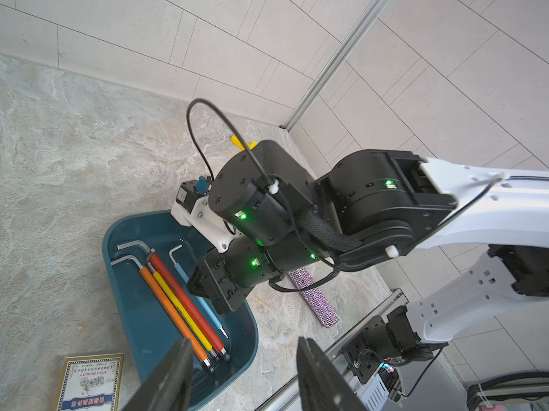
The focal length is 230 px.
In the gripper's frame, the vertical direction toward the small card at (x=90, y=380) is down.
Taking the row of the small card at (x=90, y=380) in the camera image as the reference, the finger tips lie above it.
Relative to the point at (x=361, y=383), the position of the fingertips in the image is higher.
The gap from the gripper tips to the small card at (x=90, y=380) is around 10.0 inches.
